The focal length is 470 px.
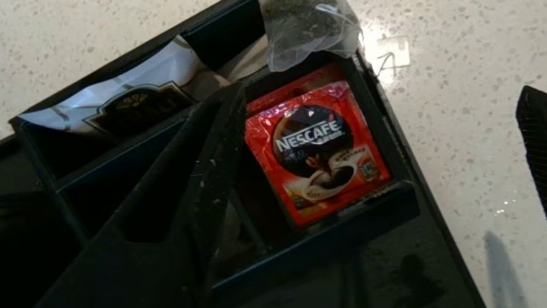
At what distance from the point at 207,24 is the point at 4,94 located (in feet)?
0.692

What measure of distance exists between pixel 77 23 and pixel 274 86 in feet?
0.602

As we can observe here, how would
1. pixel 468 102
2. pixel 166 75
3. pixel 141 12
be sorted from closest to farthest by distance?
1. pixel 166 75
2. pixel 468 102
3. pixel 141 12

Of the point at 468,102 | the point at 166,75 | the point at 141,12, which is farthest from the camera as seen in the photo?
the point at 141,12

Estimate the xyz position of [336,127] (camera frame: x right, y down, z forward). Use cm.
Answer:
(3.4, -1.4, 24.3)

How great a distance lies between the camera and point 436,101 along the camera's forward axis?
0.919 feet

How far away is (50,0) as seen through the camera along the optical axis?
353 millimetres

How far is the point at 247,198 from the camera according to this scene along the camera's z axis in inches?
9.54

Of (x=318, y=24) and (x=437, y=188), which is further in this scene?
(x=437, y=188)

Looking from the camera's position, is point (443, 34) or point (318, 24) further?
point (443, 34)

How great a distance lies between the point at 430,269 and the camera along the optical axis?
27.5cm

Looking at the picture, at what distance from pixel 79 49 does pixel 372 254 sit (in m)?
0.244

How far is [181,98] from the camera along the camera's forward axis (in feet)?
0.815

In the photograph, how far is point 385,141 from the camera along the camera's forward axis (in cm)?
22.8

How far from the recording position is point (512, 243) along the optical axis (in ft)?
0.879

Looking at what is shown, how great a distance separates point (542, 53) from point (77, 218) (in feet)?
0.906

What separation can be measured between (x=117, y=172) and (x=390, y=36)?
17.7 cm

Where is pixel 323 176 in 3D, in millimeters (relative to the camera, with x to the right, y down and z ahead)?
(28, 12, 253)

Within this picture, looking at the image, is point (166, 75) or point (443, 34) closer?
point (166, 75)

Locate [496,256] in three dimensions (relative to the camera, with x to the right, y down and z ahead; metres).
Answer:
(0.134, 0.062, 0.271)

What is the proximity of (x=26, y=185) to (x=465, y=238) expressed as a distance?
0.956 feet

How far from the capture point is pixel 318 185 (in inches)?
10.06

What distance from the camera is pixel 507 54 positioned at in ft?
0.883
